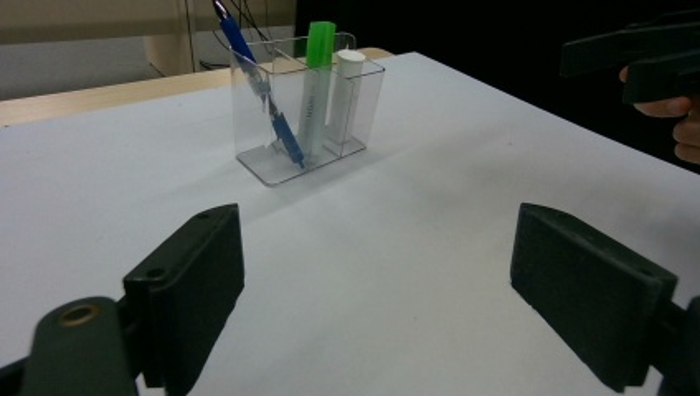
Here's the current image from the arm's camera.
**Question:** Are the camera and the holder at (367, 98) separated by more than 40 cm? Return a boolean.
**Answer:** false

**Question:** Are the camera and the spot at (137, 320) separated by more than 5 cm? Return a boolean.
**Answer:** true

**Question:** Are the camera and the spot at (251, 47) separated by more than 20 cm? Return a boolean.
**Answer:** true

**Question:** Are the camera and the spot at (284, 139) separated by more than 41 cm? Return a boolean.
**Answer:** false

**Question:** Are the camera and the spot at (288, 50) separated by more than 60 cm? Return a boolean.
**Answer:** false

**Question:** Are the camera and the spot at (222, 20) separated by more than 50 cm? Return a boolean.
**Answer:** false

